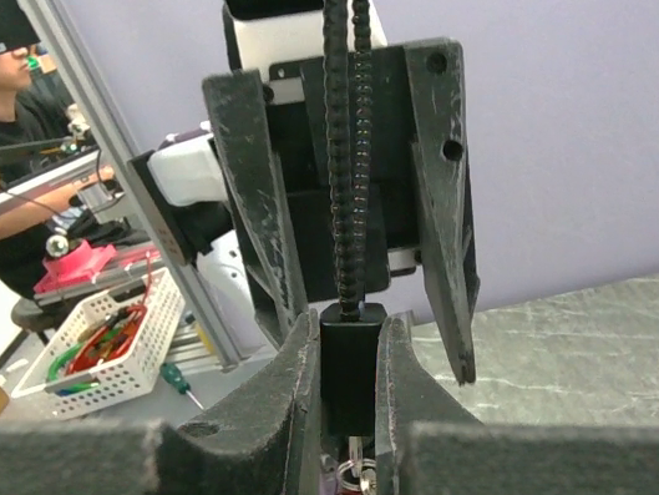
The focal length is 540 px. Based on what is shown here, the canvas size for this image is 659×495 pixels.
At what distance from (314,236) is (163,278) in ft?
3.044

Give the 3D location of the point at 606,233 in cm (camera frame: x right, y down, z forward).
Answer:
(40.3, -2.0, 75.4)

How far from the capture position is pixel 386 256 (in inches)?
8.99

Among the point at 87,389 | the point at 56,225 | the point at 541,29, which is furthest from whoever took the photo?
the point at 56,225

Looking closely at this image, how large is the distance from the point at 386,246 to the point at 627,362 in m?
0.545

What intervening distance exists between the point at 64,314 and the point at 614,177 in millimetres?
1341

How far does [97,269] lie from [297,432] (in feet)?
4.671

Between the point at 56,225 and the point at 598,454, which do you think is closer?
the point at 598,454

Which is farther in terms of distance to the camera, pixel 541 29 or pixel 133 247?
pixel 133 247

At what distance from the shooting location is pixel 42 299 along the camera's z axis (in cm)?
143.7

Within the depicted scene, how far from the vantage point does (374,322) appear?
135mm

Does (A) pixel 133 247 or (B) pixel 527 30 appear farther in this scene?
(A) pixel 133 247

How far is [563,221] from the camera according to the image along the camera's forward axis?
2.467ft

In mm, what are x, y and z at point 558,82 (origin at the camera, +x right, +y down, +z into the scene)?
(290, -208, 663)

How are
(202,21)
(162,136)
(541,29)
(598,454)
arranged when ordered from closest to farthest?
(598,454)
(541,29)
(202,21)
(162,136)

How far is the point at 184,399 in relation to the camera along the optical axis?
0.856 metres

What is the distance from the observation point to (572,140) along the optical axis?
69.6 cm

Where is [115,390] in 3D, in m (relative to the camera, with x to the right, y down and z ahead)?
(-0.338, 0.228, 0.882)

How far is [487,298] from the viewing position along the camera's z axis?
0.822 m

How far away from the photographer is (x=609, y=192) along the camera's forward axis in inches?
28.56

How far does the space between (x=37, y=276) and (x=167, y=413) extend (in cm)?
84.9

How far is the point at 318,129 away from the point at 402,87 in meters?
0.036

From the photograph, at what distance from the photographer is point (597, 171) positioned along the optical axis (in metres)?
0.713
